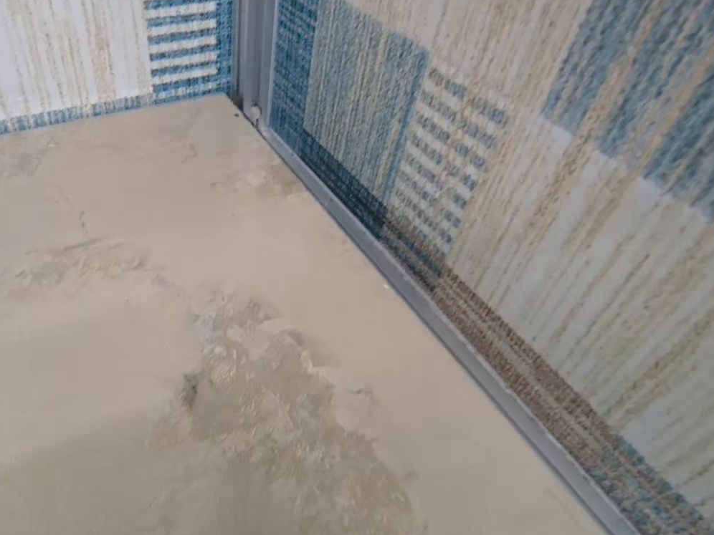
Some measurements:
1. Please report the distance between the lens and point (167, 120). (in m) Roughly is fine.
0.41 m
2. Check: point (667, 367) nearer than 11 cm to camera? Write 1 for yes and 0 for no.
0
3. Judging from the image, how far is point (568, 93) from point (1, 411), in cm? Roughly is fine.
31 cm
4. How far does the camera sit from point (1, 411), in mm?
199 mm
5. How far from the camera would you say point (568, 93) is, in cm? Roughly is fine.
27 cm
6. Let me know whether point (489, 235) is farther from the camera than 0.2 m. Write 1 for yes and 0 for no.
1
